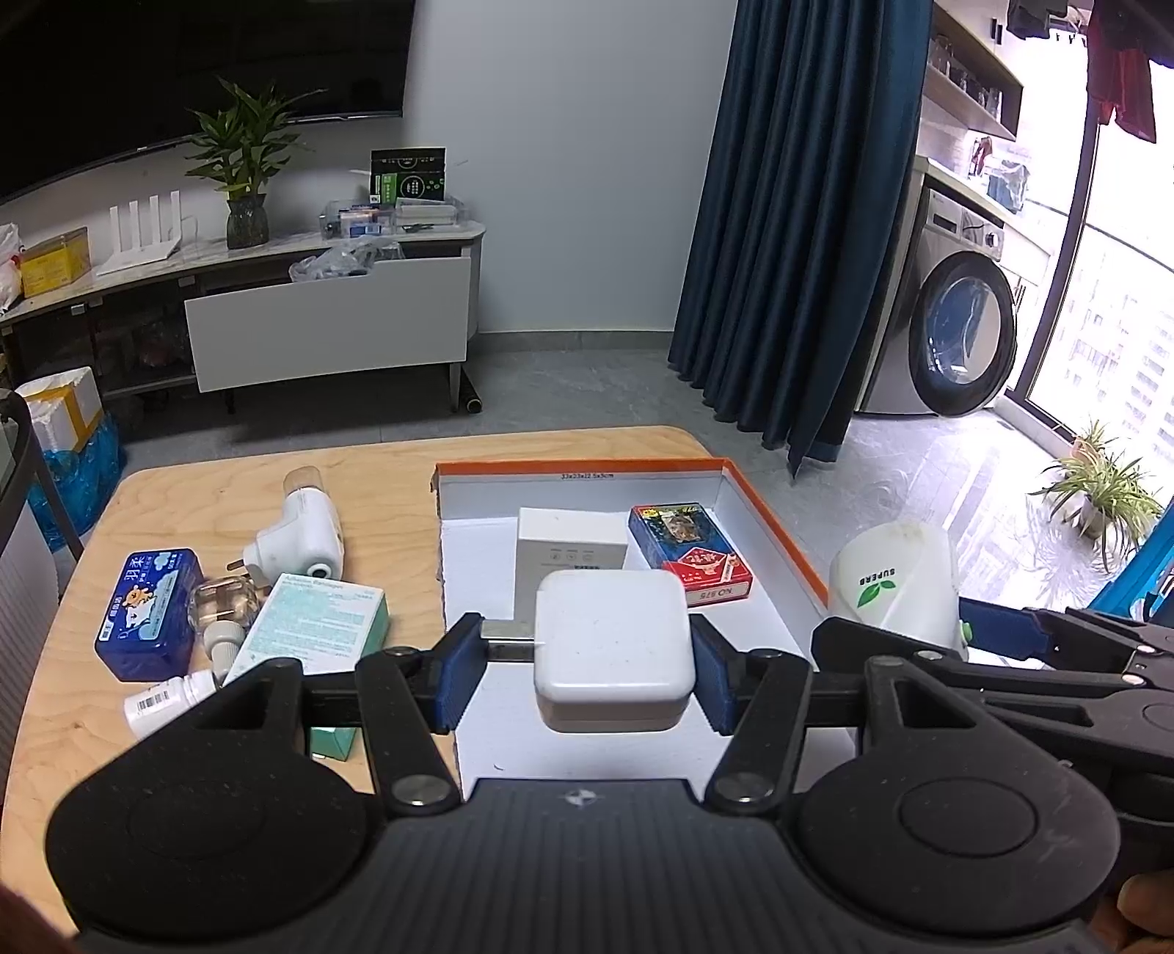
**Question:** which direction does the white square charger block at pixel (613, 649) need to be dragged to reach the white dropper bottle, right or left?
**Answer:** left

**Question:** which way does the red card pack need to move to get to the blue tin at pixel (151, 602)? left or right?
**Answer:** left

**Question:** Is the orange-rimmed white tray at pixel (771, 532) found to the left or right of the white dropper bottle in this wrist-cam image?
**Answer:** right

